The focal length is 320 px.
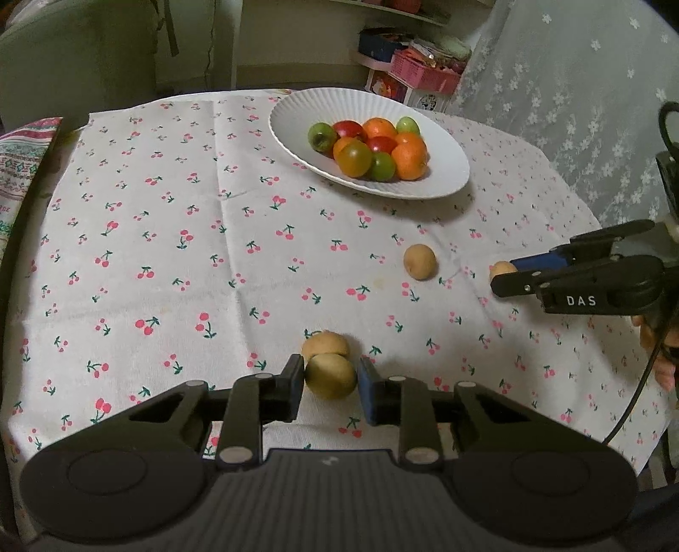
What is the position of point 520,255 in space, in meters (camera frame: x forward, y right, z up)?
(0.293, 0.204, 0.037)

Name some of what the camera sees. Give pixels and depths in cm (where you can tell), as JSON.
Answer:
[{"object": "white ribbed plate", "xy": [446, 183], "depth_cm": 27.3}, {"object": "cherry-print tablecloth", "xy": [170, 238], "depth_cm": 22.4}, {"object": "loose tan fruit", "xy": [419, 262], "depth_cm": 23.3}, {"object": "cable", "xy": [637, 395]}, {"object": "lace curtain", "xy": [573, 106]}]

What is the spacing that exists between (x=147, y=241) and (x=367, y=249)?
0.587ft

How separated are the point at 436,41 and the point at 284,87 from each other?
2.306ft

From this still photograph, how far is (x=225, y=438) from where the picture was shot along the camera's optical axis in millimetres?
67

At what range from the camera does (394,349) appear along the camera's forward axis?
210mm

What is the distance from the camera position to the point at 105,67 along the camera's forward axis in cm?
24.6

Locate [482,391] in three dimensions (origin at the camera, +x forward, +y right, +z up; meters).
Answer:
(0.089, 0.049, -0.032)

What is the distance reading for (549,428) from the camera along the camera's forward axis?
6.0cm

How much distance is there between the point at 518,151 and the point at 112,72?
2.180 ft

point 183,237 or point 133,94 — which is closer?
point 183,237

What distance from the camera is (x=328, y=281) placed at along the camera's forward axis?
231mm

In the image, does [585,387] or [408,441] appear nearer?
[408,441]

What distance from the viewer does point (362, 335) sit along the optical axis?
21.1 centimetres

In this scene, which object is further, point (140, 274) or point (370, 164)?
point (370, 164)

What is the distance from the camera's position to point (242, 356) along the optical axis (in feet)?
0.616

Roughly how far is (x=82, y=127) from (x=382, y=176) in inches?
15.49

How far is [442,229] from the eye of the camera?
290 millimetres
